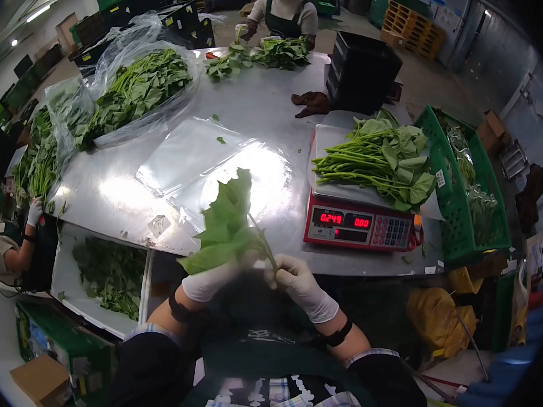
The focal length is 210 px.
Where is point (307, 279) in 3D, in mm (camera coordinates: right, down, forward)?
(60, 124, 324)

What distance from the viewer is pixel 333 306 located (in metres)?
0.343

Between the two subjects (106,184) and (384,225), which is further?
(106,184)

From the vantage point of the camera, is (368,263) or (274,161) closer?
(368,263)

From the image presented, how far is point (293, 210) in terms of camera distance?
557 mm

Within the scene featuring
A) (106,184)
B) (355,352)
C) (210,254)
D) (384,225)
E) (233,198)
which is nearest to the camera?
(210,254)

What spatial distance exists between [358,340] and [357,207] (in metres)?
0.304

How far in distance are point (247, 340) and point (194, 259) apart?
23.0 cm

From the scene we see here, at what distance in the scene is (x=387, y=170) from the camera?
41.3 cm

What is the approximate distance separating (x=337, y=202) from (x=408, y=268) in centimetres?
31.3

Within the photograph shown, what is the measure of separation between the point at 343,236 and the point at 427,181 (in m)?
0.239

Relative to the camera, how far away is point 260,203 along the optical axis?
0.552 meters

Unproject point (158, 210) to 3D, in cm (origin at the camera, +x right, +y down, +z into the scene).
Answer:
(-32.0, 2.0, 53.2)

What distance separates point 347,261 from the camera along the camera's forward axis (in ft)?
1.639

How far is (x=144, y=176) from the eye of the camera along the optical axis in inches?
22.57

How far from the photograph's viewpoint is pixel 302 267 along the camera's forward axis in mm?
340

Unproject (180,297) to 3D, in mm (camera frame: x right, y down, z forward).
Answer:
(-151, 159, 301)

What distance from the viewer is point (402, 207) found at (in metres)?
0.383

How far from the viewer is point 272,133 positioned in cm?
64.1

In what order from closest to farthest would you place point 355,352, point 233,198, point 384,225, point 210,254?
point 210,254 → point 233,198 → point 355,352 → point 384,225

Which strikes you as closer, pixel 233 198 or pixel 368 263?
pixel 233 198

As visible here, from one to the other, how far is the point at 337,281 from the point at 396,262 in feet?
0.965

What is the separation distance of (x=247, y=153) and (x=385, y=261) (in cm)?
50.4
